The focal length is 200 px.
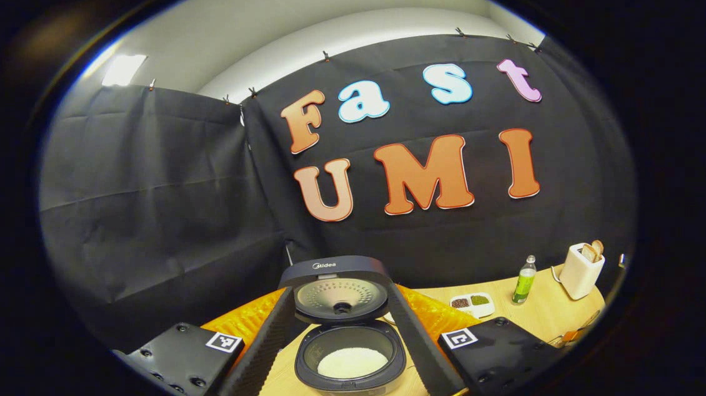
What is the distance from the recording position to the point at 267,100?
104.2 centimetres

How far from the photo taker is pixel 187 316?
413 millimetres

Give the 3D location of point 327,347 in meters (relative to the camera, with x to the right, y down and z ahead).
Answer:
(-0.054, 0.420, 0.360)

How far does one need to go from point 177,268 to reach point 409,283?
959 millimetres

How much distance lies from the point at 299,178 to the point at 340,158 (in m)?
0.276

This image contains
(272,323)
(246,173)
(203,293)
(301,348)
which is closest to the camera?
(272,323)

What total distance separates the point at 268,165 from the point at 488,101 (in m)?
1.174

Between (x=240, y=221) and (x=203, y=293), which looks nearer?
(x=203, y=293)

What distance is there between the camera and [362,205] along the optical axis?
2.807 ft

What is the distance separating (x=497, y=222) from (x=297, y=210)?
0.979m

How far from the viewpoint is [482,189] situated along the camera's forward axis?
614mm

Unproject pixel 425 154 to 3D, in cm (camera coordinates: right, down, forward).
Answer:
(27.4, -18.8, 70.4)

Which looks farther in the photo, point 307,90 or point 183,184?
point 307,90

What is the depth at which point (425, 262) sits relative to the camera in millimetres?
750

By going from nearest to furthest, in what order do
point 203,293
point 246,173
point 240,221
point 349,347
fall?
point 349,347 → point 203,293 → point 240,221 → point 246,173

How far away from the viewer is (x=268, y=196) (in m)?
1.102

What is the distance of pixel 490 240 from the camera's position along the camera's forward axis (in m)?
0.600

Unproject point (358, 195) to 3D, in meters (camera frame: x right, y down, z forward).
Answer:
(0.023, -0.012, 0.858)

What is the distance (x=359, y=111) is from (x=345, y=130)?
12.1cm

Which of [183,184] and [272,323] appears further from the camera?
[183,184]

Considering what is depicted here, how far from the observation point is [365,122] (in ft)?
2.625

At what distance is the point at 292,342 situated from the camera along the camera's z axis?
1.611 ft

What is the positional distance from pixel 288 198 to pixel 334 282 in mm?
831
